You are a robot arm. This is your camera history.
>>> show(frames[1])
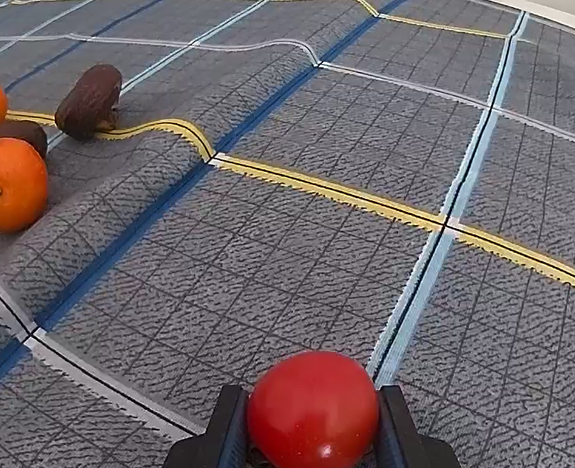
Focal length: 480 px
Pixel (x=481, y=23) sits 33.5 cm from the camera.
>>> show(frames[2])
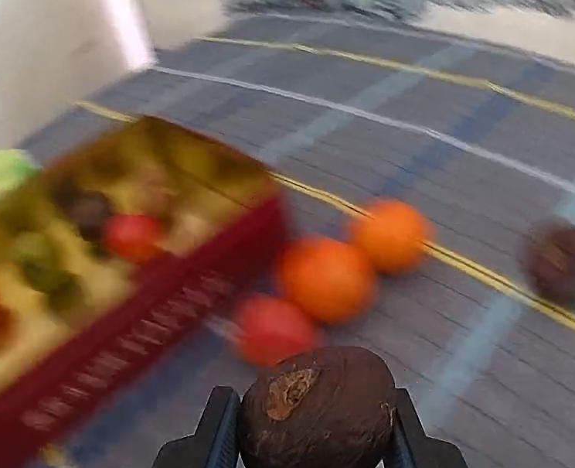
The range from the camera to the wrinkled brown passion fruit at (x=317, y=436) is 9.3 cm.
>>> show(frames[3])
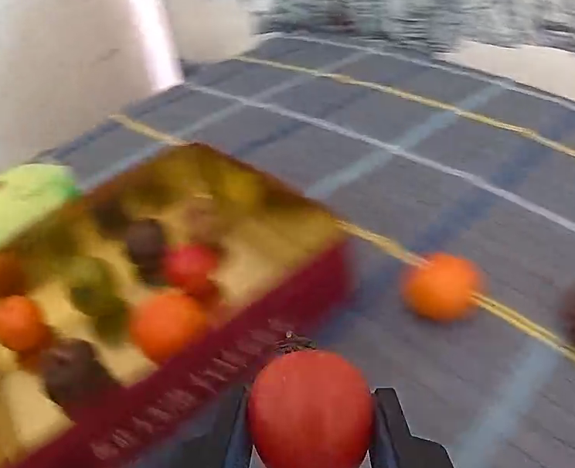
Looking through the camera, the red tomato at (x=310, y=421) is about 9.9 cm away.
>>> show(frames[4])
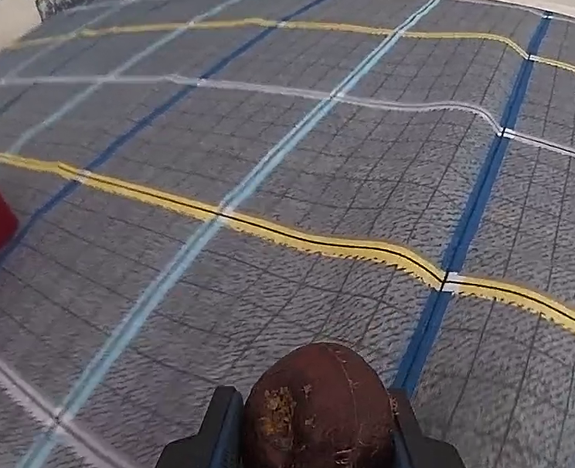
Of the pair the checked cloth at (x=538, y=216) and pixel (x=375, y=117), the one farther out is pixel (x=375, y=117).
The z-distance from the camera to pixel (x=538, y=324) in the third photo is 24.0 cm.
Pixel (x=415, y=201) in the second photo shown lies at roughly 28.8 cm from the camera.
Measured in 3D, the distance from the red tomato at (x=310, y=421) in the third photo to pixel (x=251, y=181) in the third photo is 23.3 cm.
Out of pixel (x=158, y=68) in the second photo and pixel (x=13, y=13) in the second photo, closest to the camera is pixel (x=158, y=68) in the second photo.
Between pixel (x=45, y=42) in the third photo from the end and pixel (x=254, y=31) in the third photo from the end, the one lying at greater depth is pixel (x=45, y=42) in the third photo from the end.
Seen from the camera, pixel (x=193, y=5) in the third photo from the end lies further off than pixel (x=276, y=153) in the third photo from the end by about 53.9 cm.
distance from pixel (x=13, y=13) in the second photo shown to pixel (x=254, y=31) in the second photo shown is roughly 63.8 cm
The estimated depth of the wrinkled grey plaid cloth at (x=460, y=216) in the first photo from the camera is 17.6 cm.
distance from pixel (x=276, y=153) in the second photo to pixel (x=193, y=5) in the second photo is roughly 70.7 cm
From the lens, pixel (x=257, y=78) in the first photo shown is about 24.7 cm away.
